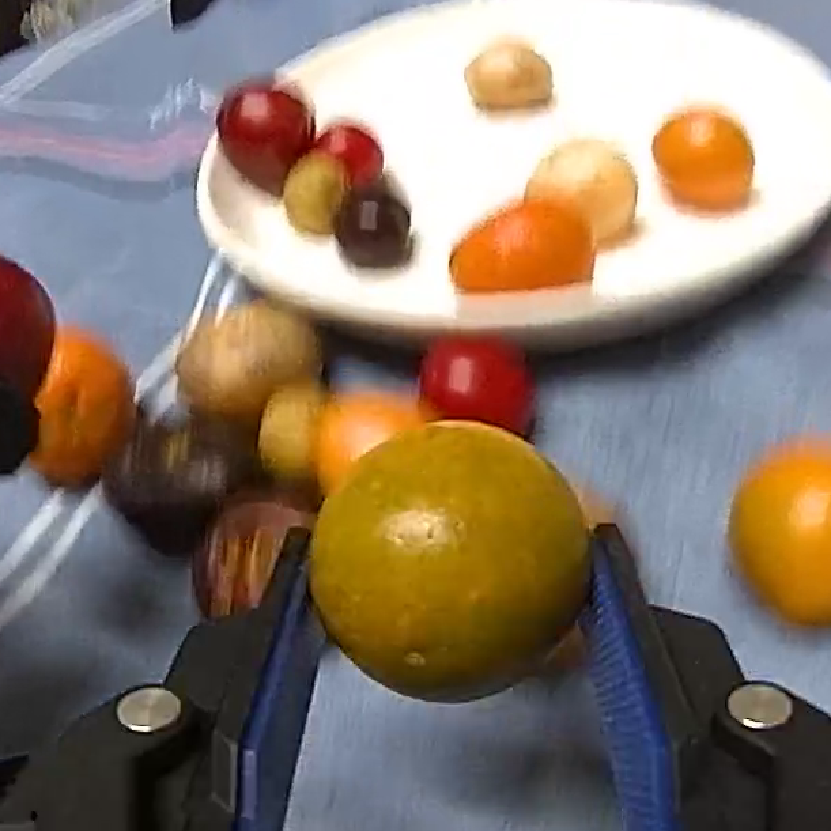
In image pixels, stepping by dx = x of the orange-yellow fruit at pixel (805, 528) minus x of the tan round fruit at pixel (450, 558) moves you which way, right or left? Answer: Right
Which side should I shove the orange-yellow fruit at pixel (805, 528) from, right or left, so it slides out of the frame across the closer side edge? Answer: Left
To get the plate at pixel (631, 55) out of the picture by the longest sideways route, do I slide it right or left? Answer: Left
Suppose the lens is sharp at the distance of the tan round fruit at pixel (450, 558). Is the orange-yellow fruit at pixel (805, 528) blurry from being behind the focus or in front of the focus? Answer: Behind the focus
